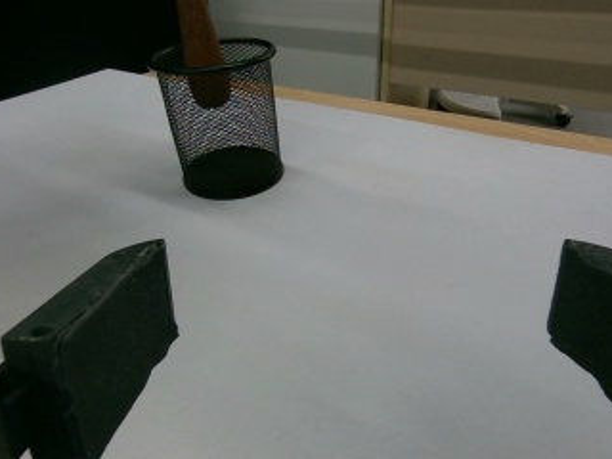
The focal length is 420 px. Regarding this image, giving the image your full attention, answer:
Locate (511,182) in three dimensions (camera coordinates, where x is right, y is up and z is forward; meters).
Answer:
(0.161, 0.037, 0.318)

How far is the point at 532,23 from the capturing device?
116.7 centimetres

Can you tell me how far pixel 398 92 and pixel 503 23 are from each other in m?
0.464

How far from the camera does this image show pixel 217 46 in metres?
0.300

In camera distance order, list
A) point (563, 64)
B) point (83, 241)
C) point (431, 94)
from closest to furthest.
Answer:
1. point (83, 241)
2. point (563, 64)
3. point (431, 94)

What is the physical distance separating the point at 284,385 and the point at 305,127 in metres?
0.297

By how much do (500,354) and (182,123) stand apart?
0.244 m

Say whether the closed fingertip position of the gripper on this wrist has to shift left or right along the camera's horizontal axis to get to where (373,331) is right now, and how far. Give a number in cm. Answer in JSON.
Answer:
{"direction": "right", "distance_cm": 2.1}

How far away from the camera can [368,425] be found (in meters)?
0.170

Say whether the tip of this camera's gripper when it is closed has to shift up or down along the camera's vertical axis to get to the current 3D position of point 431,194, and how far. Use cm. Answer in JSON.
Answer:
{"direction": "up", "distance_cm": 3.3}

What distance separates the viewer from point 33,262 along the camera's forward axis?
268 mm

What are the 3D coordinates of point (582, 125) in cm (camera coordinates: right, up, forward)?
(122.6, 46.3, 178.3)

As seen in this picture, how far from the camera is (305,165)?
36.0 cm

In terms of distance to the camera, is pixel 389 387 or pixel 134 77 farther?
pixel 134 77

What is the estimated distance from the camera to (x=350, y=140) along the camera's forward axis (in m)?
0.397

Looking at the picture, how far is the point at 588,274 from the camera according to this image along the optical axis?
7.7 centimetres

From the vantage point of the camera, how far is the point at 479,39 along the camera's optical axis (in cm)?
126.7

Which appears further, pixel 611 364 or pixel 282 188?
pixel 282 188

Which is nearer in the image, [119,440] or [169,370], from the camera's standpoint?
[119,440]

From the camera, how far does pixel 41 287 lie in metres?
0.249

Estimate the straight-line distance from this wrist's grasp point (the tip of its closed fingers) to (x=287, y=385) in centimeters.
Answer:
10.1

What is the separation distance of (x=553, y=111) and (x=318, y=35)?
116.1 centimetres

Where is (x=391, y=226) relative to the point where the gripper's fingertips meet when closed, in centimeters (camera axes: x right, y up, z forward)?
(4.5, 0.8, 16.9)

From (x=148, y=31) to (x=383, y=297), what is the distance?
56.91 inches

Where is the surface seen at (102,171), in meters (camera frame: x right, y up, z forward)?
(-0.177, 0.051, 0.368)

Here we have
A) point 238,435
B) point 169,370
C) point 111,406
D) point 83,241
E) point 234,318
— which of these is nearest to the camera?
point 111,406

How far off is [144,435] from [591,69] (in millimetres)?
1430
